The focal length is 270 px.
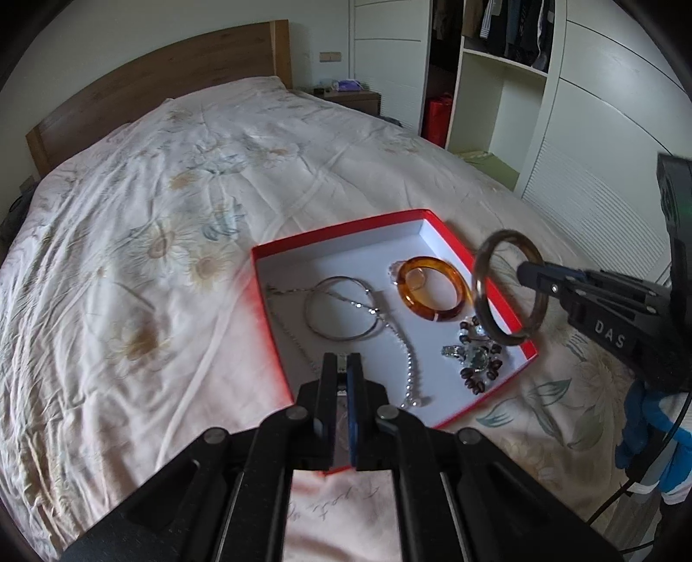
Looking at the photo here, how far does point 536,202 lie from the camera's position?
2.969 ft

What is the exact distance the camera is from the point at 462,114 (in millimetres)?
1156

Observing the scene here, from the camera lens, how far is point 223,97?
92.6 centimetres

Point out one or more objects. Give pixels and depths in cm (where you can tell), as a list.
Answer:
- thin silver bangle (342, 308)
- silver chain (411, 368)
- red box (450, 240): 27.1 cm
- amber bangle (435, 288)
- floral bedspread (152, 216): 35.7 cm

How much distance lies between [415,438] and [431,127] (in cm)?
173.3

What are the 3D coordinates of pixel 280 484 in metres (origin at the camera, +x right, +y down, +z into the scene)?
(-0.015, 0.046, 0.050)

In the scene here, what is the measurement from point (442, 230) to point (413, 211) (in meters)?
0.040

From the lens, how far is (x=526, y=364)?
0.183 m

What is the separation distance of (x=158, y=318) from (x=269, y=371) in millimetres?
150

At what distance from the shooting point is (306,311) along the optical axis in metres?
0.246

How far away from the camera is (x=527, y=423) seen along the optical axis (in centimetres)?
17.4

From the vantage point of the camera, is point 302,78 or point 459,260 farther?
point 302,78

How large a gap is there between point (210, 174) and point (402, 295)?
42.9cm

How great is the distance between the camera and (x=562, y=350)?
0.204 meters

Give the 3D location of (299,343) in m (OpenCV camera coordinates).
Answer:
(-0.037, 0.046, 0.227)

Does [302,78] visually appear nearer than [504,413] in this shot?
No

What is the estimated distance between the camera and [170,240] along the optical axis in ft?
1.014

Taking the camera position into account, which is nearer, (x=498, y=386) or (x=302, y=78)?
(x=498, y=386)
